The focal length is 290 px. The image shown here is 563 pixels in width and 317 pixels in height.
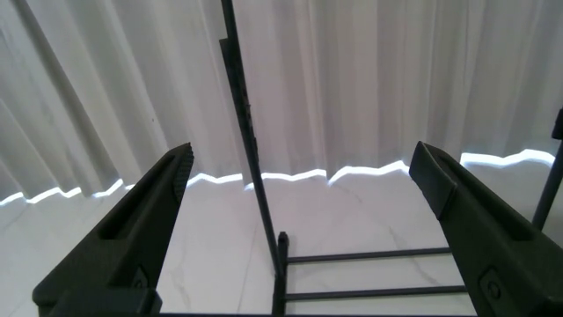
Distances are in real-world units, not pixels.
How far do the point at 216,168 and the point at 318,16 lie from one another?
81.6 centimetres

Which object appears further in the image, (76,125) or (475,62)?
(76,125)

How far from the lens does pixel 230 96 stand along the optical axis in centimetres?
120.9

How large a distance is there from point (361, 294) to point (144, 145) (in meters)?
1.14

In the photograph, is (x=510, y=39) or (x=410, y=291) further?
(x=510, y=39)

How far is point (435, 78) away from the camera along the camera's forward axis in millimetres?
1148

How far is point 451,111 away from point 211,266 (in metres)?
1.16

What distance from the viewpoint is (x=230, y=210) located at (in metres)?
1.26

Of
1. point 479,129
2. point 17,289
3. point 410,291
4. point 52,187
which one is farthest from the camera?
point 52,187

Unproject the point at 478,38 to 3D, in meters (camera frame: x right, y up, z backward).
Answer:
(0.744, 0.456, -1.063)

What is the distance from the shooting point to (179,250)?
1.11m

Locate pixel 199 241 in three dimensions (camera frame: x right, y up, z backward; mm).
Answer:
(-318, -324, -1132)

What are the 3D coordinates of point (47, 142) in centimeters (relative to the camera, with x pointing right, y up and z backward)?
(-114.9, 8.7, -140.0)

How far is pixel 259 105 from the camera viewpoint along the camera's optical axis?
1.26 meters

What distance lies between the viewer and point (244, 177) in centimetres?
139.9

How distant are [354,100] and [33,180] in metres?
1.70

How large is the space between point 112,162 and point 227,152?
64.3 centimetres

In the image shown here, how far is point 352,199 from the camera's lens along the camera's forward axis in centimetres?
123.3

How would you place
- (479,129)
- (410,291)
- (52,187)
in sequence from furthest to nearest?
(52,187) > (479,129) > (410,291)

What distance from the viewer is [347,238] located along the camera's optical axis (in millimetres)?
1056

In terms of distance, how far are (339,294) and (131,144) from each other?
113.0cm

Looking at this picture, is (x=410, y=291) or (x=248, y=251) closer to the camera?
(x=410, y=291)

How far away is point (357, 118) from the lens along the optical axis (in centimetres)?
127.1
